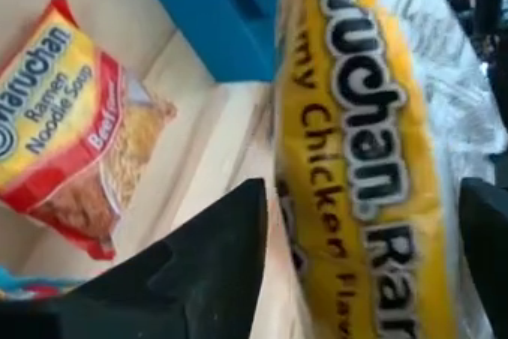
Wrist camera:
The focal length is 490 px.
The side-to-side move that centers the gripper on the yellow packet at pixel (391, 131) is 0.2 cm right.
